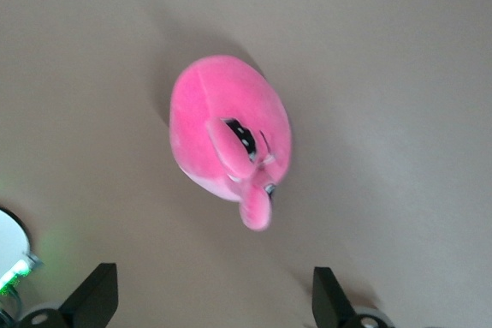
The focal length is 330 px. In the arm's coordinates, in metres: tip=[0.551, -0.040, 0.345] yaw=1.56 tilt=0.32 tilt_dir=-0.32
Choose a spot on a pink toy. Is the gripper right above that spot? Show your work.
Pink toy: at (229, 149)
Where the gripper would land: (240, 166)
Error right in the picture: about -0.009 m
Error up in the picture: about 0.015 m
Picture right, in the arm's axes = (cos(yaw), sin(yaw)) = (cos(1.56), sin(1.56)) = (0.011, 1.000)
Picture up, in the arm's axes = (-sin(yaw), cos(yaw)) = (-1.000, 0.011)
Move = error right * picture right + error up * picture up = -0.009 * (0.011, 1.000) + 0.015 * (-1.000, 0.011) = (-0.015, -0.009) m
New position = tip + move = (0.551, -0.040) + (-0.015, -0.009) = (0.536, -0.049) m
Length of the move = sqrt((-0.015)^2 + (-0.009)^2) = 0.017 m
Lined up (within 0.02 m)? 0.017 < 0.02, so yes
